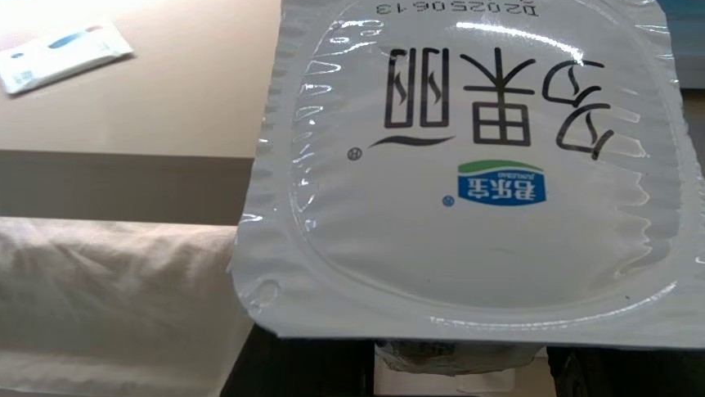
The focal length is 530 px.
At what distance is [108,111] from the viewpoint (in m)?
0.519

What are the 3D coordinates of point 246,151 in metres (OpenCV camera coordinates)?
(-0.090, -0.042, 0.466)

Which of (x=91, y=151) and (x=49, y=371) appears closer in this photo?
(x=91, y=151)

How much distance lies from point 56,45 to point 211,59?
0.573 feet

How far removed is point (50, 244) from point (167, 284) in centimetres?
19.0

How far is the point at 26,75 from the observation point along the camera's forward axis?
1.837 ft

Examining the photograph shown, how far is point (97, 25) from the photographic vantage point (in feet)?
2.037

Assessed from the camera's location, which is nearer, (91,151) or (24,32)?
(91,151)

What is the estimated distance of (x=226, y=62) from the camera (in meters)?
0.565

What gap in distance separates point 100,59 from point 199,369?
19.21 inches

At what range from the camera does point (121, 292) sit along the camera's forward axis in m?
0.829

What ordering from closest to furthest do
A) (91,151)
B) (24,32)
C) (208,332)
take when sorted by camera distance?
1. (91,151)
2. (24,32)
3. (208,332)

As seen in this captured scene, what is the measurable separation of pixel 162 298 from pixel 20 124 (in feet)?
1.228

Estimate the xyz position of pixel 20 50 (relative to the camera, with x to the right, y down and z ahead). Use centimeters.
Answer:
(-35.5, -16.0, 59.8)

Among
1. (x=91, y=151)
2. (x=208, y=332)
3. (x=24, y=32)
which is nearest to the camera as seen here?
(x=91, y=151)

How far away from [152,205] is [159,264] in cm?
30.7

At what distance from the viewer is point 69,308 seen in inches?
33.99

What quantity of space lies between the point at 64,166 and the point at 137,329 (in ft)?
1.407

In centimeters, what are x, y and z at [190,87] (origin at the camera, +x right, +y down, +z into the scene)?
(-16.0, -11.1, 53.9)

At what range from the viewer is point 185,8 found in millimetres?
657

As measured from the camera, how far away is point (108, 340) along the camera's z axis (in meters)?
0.872

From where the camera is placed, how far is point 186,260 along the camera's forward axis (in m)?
0.793
